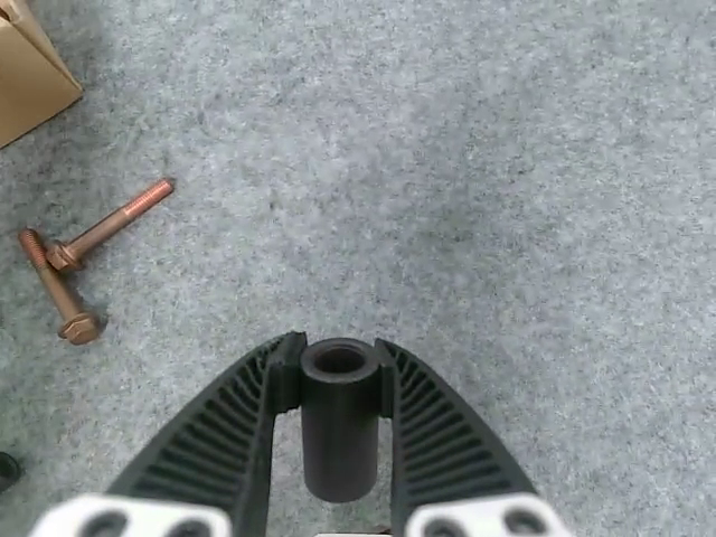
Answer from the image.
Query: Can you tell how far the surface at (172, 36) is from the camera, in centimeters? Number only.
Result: 32.0
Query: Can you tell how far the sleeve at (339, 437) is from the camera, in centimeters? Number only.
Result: 12.5
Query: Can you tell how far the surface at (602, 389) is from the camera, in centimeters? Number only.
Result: 26.8
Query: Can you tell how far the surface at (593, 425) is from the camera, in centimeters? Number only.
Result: 26.4
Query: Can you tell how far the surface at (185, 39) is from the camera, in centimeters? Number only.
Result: 31.9
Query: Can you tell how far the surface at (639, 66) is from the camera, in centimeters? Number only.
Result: 31.3
